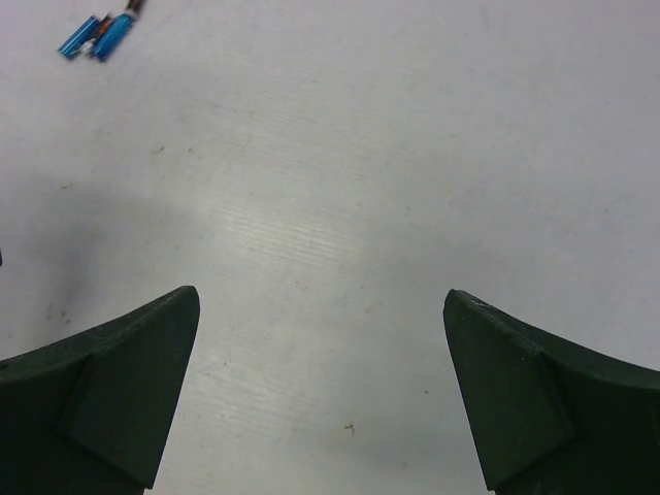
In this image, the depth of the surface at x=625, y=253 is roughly 30 centimetres.
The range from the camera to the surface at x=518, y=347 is 9 centimetres.
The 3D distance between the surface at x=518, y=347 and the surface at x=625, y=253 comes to 28 centimetres.
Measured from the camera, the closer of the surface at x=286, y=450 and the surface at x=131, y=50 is the surface at x=286, y=450.
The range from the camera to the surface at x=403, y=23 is 34 centimetres.
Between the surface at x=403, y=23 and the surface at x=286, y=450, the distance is 35 centimetres.
